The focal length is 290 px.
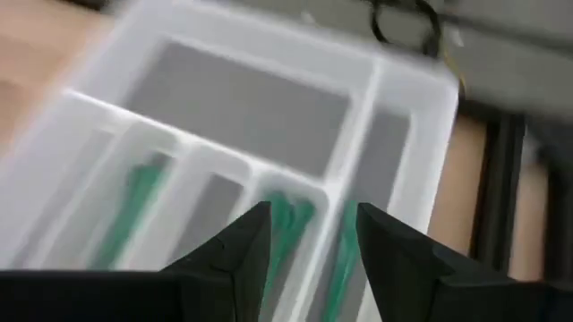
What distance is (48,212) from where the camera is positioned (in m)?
0.229

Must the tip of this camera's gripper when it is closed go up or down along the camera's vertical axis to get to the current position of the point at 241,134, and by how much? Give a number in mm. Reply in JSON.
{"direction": "up", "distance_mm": 44}

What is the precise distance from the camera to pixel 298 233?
8.61 inches

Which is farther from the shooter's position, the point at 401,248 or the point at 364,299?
the point at 364,299

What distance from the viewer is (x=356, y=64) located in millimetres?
249

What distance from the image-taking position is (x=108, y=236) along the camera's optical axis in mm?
225

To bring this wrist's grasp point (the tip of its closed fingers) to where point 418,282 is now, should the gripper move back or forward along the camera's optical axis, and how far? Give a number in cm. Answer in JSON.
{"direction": "back", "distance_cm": 4.3}

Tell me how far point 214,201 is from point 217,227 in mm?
21

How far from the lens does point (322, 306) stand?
0.203 m

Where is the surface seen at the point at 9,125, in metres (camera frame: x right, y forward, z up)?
(-0.266, 0.275, 0.035)

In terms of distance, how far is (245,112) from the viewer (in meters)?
0.269

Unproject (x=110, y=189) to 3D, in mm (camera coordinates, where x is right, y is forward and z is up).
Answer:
(-146, 237, -22)

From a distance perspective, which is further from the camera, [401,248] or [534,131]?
[534,131]

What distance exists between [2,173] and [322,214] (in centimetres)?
23.9

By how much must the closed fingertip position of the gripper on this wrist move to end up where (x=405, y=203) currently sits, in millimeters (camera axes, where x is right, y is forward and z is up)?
(74, 100, -11)

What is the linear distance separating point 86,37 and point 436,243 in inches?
15.06

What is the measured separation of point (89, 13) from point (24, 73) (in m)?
0.094

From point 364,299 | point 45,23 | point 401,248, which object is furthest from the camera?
point 45,23

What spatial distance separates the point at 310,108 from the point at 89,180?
7.80 inches

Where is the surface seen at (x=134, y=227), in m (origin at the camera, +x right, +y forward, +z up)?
(-0.120, 0.227, -0.051)

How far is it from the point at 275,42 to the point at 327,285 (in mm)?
212

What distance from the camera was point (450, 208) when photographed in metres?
0.238

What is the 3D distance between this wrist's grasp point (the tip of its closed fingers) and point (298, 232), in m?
0.115

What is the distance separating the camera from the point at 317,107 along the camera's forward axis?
26.8 cm

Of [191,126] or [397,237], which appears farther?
[191,126]

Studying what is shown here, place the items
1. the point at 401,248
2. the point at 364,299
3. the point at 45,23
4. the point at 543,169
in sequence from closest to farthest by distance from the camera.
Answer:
the point at 401,248
the point at 364,299
the point at 543,169
the point at 45,23

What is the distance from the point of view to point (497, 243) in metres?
0.211
